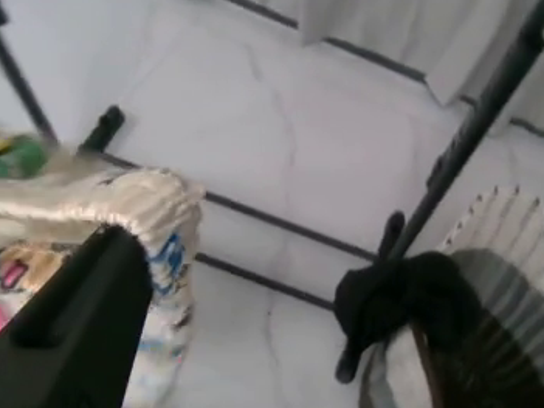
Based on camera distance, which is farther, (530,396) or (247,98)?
(247,98)

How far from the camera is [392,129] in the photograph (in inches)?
51.15

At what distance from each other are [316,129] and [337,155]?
9.2 centimetres

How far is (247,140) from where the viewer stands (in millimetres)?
1261

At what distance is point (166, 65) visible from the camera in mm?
1356

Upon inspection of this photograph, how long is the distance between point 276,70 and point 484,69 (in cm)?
54.1

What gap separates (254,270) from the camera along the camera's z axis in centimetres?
110.2

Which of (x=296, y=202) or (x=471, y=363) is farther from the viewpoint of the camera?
(x=296, y=202)

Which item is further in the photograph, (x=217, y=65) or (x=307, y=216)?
(x=217, y=65)

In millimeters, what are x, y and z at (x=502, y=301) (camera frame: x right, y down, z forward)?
(417, 176, 864)

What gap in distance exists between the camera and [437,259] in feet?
1.947

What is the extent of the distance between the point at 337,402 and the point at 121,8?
3.842 ft

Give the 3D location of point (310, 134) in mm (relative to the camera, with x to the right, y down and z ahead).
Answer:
(102, -178, 1279)

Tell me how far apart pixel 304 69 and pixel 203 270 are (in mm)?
628

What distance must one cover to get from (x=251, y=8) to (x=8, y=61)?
2.577 ft

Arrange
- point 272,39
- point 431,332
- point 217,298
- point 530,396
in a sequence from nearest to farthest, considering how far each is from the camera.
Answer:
point 431,332
point 530,396
point 217,298
point 272,39

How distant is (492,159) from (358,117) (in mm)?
368

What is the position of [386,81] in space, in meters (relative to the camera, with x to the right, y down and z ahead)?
(0.319, -0.340, 1.369)

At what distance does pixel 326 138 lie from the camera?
127.6 centimetres

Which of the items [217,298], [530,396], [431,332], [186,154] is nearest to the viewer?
[431,332]

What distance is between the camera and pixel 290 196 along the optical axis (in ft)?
3.912

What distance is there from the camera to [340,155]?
4.109ft

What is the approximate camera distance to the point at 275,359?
101.9 centimetres
